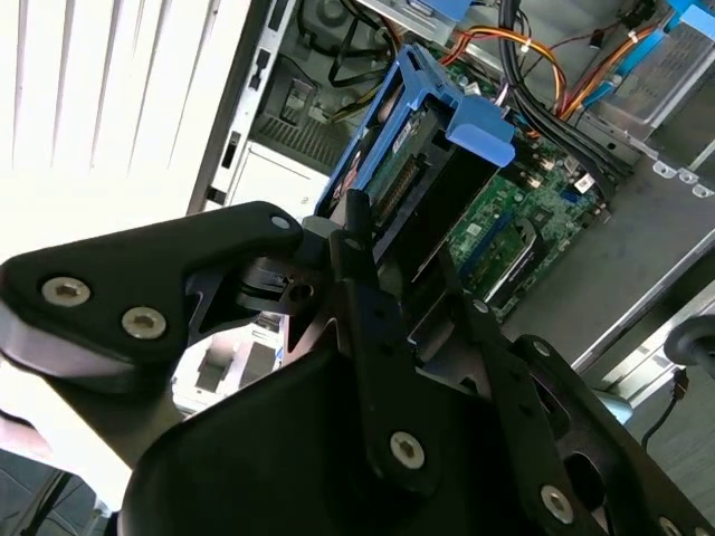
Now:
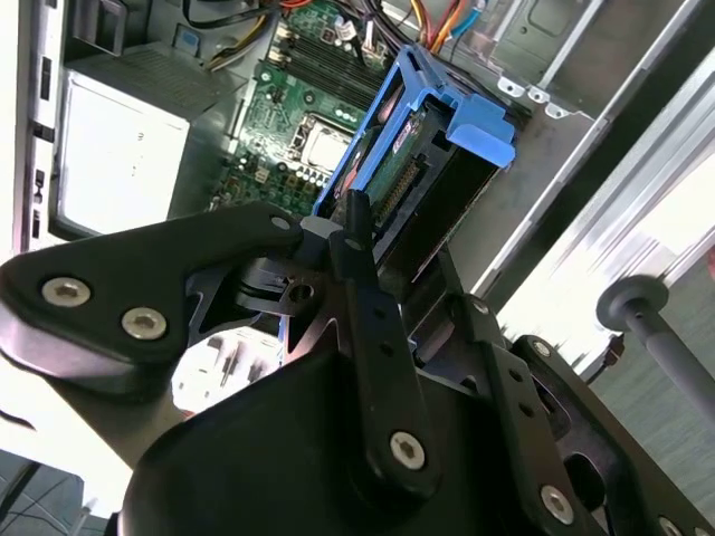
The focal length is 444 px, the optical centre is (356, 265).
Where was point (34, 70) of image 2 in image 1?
[224, 144]
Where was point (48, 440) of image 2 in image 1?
on the gripper
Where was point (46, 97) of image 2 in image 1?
[227, 165]
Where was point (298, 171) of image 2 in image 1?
hidden
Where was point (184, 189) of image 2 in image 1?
hidden
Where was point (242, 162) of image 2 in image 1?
hidden
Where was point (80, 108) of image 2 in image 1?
[249, 172]
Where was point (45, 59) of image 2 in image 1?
[234, 133]
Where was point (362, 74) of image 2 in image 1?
hidden
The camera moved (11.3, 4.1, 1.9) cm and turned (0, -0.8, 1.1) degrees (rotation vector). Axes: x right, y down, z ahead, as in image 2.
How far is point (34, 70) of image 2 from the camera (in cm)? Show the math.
In image 1: (224, 144)
Lens distortion: small
With the camera's turn undone = (224, 144) rotated by (0, 0.8, -1.1) degrees = (228, 147)
Disparity in x = 228 − 34 = 194 px
Pixels from centre = 228 − 356 = -128 px
Depth = (focal length × move right − pixels from centre × move ahead) / disparity = (444 × 11.3 − (-128) × 1.9) / 194 = (5017.2 − (-243.2)) / 194 = 5260.4 / 194 = 27.1 cm
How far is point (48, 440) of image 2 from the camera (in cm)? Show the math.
In image 1: it moves with the camera, so can't triangulate
Estimated depth ≈ 7.1 cm
